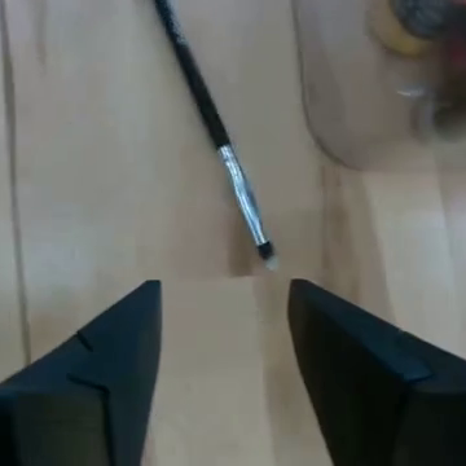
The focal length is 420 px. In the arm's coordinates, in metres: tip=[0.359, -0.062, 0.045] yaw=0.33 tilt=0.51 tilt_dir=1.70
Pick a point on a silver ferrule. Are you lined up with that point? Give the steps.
Silver ferrule: pixel (246, 202)
Going straight down, the gripper lands at: (206, 297)
Offset right in the picture ≈ 0.016 m
Offset up in the picture ≈ 0.037 m
Picture right, in the arm's axes = (cos(yaw), sin(yaw)) = (cos(0.33), sin(0.33)) = (0.946, 0.324)
Picture up, in the arm's axes = (-sin(yaw), cos(yaw)) = (-0.324, 0.946)
Move = offset right × picture right + offset up × picture up = 0.016 × (0.946, 0.324) + 0.037 × (-0.324, 0.946) = (0.003, 0.040) m
Target = tip + move = (0.359, -0.062) + (0.003, 0.040) = (0.362, -0.022) m
Length of the move = √(0.003² + 0.040²) = 0.040 m
Lined up (within 0.02 m)? 0.040 ≥ 0.02, so no
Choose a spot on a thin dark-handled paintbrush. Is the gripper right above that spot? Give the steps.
Thin dark-handled paintbrush: pixel (201, 95)
Going straight down, the gripper lands at: (206, 297)
Offset right in the picture ≈ -0.003 m
Offset up in the picture ≈ 0.080 m
Picture right, in the arm's axes = (cos(yaw), sin(yaw)) = (cos(0.33), sin(0.33)) = (0.946, 0.324)
Picture up, in the arm's axes = (-sin(yaw), cos(yaw)) = (-0.324, 0.946)
Move = offset right × picture right + offset up × picture up = -0.003 × (0.946, 0.324) + 0.080 × (-0.324, 0.946) = (-0.029, 0.075) m
Target = tip + move = (0.359, -0.062) + (-0.029, 0.075) = (0.330, 0.013) m
Length of the move = √((-0.029)² + 0.075²) = 0.080 m
Lined up (within 0.02 m)? 0.080 ≥ 0.02, so no
